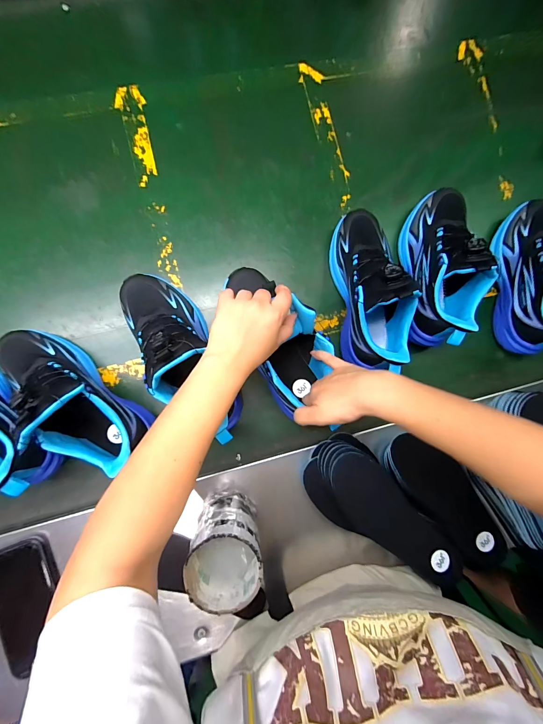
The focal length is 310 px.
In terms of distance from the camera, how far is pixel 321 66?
513 millimetres

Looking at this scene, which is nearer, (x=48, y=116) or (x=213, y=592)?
(x=213, y=592)

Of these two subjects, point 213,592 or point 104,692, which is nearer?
point 104,692

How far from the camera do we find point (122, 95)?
1.573ft

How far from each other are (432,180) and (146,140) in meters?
0.48

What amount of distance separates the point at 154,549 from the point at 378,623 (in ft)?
0.58

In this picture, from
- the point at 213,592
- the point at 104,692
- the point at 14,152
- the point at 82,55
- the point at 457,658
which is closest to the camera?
the point at 104,692

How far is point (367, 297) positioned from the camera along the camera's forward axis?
1.295 feet

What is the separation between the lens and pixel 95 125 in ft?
1.55

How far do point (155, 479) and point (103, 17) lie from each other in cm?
71.2

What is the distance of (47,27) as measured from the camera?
480 millimetres

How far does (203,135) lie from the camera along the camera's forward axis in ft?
1.59

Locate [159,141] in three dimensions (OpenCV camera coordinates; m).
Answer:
(-0.174, -0.343, 0.482)

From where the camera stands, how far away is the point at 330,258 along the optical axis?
492 millimetres

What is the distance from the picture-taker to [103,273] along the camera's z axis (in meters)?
0.46

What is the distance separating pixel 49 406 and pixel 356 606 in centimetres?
32.6

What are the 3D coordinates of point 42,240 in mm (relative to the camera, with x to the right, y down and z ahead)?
(-344, -183, 465)

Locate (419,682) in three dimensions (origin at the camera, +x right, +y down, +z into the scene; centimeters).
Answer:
(8.8, 19.1, 18.5)

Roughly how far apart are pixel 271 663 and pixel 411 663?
3.61 inches

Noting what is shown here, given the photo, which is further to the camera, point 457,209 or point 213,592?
point 457,209

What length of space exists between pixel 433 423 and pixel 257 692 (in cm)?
22.8

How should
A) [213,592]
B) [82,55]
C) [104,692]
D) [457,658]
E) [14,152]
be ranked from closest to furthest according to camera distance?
1. [104,692]
2. [457,658]
3. [213,592]
4. [14,152]
5. [82,55]

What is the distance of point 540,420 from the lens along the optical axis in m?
0.39
